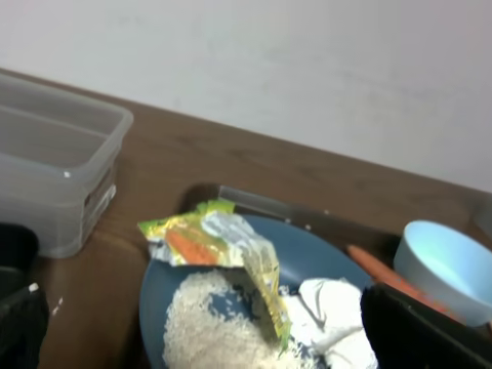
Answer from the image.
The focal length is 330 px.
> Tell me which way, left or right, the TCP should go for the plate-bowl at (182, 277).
Left.
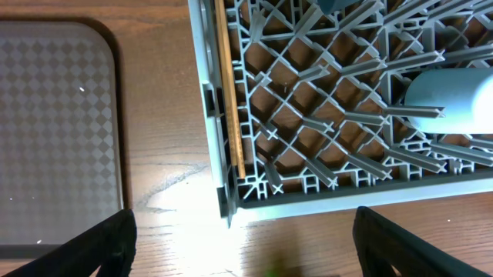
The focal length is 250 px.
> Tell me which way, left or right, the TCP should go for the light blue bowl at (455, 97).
Right.
